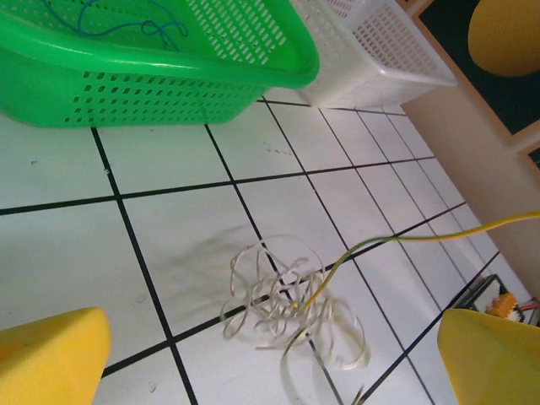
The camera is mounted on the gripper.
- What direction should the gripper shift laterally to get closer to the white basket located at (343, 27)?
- right
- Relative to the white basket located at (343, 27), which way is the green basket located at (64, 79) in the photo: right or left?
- left
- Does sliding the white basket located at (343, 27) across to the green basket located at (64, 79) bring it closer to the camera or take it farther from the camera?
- closer
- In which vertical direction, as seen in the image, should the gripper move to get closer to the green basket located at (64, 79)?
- up
